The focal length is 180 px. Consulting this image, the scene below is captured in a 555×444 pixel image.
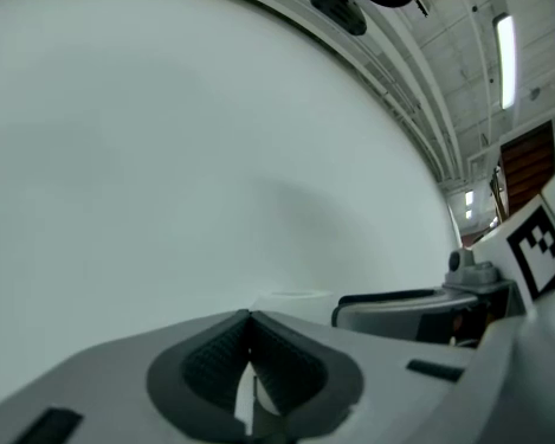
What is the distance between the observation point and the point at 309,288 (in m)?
0.248

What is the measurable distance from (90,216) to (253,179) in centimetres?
20.1

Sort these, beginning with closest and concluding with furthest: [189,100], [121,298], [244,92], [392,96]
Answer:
[121,298], [189,100], [244,92], [392,96]

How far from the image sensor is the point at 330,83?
63.7cm

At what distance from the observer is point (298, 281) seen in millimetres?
241

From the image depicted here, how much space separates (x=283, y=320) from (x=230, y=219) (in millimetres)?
143

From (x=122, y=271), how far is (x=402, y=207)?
79.9 centimetres

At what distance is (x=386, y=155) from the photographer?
0.709 meters

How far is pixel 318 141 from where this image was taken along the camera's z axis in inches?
15.14

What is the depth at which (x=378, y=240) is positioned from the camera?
1.348 ft

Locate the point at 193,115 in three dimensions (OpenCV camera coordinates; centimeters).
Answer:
(-11.7, -15.5, 21.7)

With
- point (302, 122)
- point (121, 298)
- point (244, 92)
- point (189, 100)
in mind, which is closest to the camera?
point (121, 298)

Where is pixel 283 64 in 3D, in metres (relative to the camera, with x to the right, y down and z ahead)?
(0.032, -0.487, 0.450)

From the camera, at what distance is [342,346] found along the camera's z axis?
62 millimetres

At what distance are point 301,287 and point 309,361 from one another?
18.7 centimetres

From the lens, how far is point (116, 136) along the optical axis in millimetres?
148

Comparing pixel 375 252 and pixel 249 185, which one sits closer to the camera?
pixel 249 185

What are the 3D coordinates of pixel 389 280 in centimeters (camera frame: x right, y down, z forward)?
(28.2, 14.2, 40.4)

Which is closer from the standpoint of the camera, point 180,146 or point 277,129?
point 180,146

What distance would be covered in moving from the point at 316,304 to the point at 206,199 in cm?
20.8

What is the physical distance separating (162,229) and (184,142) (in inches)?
4.61

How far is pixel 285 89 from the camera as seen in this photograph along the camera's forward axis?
1.281 feet

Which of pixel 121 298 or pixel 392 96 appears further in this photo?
pixel 392 96
